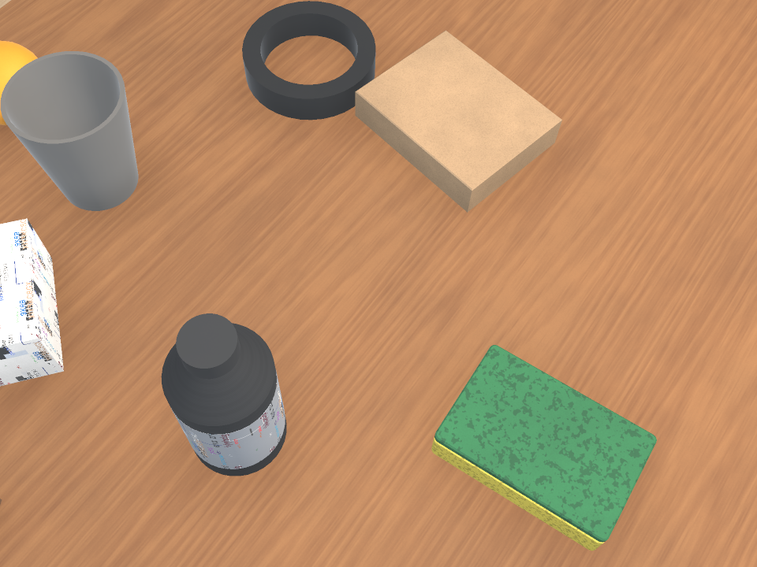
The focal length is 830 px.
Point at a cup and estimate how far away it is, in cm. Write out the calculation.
Location: (72, 110)
Endpoints: (32, 60), (135, 187)
Size in pixels = √((135 − 32)² + (187 − 60)²) = 164 px
True size ≈ 10.7 cm
Distance from the camera = focal length × true size ÷ size in pixels = 830 × 10.7 ÷ 164 = 54.2 cm
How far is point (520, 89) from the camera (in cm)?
63.0
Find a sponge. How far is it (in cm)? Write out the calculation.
Location: (544, 446)
Endpoints: (461, 393), (629, 497)
Size in pixels = √((629 − 461)² + (497 − 393)²) = 198 px
True size ≈ 11.3 cm
Distance from the camera = focal length × true size ÷ size in pixels = 830 × 11.3 ÷ 198 = 47.4 cm
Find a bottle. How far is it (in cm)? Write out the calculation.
Location: (225, 394)
Endpoints: (177, 419), (274, 368)
Size in pixels = √((274 − 177)² + (419 − 368)²) = 110 px
True size ≈ 5.7 cm
Distance from the camera = focal length × true size ÷ size in pixels = 830 × 5.7 ÷ 110 = 43.0 cm
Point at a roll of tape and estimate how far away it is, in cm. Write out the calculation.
Location: (307, 25)
Endpoints: (243, 60), (374, 60)
Size in pixels = 374 − 243 = 131 px
True size ≈ 10.2 cm
Distance from the camera = focal length × true size ÷ size in pixels = 830 × 10.2 ÷ 131 = 64.6 cm
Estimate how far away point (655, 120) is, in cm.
65.5
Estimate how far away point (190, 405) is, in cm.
42.6
